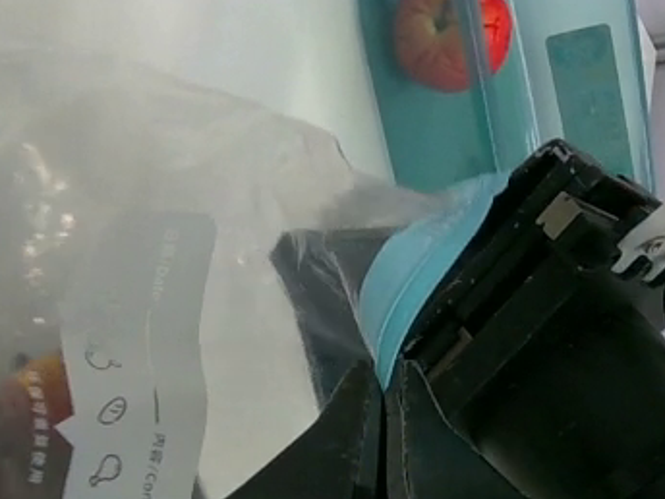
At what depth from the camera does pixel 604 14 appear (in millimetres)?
534

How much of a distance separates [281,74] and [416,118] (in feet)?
0.262

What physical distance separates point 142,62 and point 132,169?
43mm

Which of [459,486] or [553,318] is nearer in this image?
[459,486]

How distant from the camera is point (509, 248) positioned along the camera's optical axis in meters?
0.179

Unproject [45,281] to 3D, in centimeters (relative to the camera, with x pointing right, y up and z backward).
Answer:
(-10.2, -1.2, -27.3)

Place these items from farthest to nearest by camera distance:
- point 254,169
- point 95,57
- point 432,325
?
point 254,169 → point 95,57 → point 432,325

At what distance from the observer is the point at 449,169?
400mm

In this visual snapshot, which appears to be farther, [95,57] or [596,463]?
[95,57]

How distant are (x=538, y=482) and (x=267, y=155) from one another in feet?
0.705

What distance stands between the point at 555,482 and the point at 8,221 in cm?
19.8

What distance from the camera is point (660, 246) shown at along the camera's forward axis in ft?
0.569

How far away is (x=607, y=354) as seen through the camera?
0.170 m

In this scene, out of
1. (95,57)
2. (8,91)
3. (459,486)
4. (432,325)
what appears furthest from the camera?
(95,57)

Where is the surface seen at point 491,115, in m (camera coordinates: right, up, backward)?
(0.076, 0.064, -0.360)

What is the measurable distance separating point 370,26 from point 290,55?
0.198 ft

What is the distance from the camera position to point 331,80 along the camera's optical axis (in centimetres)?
40.1

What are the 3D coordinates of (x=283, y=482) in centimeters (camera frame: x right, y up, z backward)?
(-0.6, -2.7, -8.6)

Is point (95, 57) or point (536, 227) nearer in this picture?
point (536, 227)

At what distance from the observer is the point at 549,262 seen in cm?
16.9

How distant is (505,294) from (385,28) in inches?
10.31

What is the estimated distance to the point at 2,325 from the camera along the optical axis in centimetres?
26.2

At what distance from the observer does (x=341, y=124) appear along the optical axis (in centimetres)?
40.6
